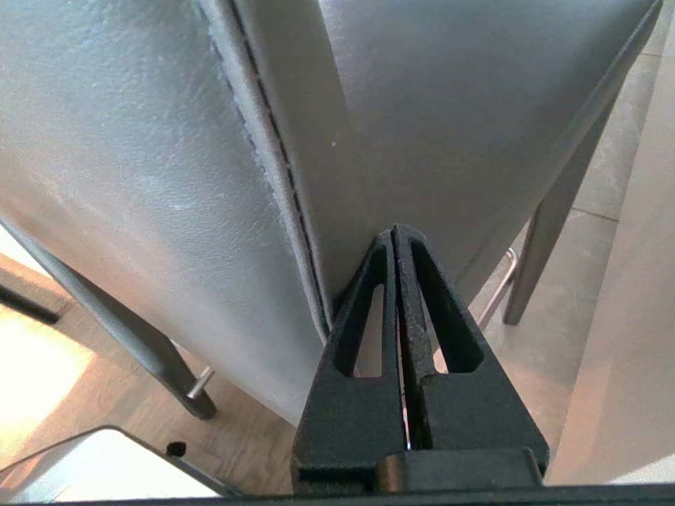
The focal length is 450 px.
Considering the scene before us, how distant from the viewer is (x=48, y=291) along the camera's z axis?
105.7 centimetres

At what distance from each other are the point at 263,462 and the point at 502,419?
0.743 m

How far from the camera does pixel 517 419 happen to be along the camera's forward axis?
7.1cm

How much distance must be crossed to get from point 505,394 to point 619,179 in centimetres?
103.9

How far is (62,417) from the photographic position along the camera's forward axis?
0.851 meters

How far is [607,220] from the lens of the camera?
0.872 m

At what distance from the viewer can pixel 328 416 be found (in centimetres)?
7.5

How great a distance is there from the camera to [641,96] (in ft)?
3.462

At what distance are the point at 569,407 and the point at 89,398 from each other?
854 millimetres

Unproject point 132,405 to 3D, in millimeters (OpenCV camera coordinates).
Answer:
(-379, 284, 837)

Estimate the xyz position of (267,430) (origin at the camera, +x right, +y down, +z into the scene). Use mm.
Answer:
(-117, 300, 758)

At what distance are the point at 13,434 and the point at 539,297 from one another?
3.325 feet

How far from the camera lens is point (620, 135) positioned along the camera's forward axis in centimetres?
99.7

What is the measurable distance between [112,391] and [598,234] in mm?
987

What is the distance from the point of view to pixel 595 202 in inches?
35.59

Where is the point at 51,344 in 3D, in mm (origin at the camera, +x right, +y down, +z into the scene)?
(-605, 195, 961)

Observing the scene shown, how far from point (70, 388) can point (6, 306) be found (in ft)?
0.889

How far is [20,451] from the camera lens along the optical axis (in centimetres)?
83.1
